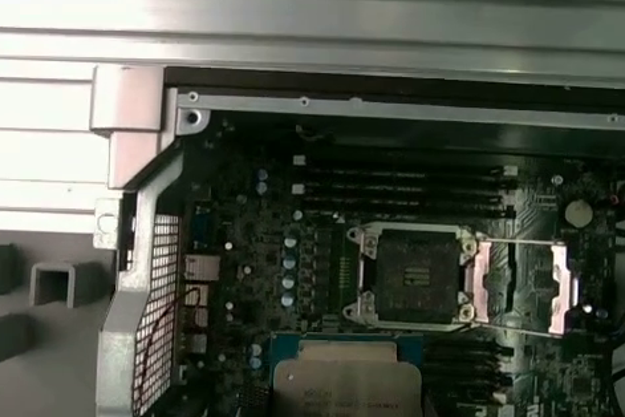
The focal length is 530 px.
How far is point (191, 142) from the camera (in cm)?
25.2
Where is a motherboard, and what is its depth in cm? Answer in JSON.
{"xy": [478, 254], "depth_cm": 36.9}
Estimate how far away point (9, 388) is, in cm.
39.1
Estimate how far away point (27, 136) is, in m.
0.408
